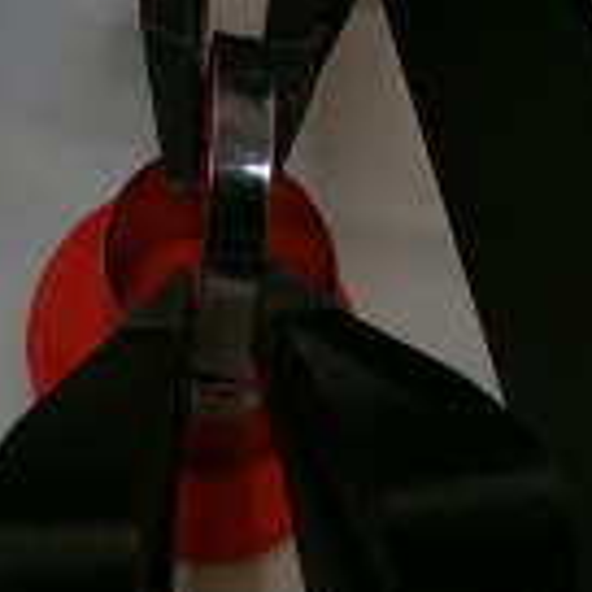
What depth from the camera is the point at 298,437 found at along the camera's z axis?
0.377 ft

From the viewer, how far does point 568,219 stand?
246mm

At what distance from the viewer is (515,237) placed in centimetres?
23.6

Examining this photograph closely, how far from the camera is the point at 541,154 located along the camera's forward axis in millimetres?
259

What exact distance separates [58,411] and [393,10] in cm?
22.2

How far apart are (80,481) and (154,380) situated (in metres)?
0.026

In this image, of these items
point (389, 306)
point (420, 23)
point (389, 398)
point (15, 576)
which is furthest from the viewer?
point (420, 23)

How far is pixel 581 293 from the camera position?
0.232 metres

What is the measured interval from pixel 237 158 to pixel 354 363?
0.124ft

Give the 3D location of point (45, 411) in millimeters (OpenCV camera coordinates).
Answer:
(-35, 12, 92)

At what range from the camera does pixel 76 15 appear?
0.761 feet

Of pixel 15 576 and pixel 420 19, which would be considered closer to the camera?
pixel 15 576

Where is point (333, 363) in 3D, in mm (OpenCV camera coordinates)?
(5, 7, 106)

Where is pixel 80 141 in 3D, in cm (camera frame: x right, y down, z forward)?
(-6.8, -3.7, 20.8)

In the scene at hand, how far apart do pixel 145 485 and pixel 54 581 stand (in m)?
0.016

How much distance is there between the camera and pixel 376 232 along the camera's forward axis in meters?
0.221

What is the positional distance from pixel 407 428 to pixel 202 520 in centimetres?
8.6

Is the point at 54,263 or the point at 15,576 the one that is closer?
the point at 15,576

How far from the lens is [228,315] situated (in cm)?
13.3

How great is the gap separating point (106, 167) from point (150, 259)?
32mm

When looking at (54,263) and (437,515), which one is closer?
(437,515)

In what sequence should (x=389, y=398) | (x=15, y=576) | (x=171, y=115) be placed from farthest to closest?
(x=171, y=115) → (x=389, y=398) → (x=15, y=576)

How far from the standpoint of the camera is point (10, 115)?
206mm
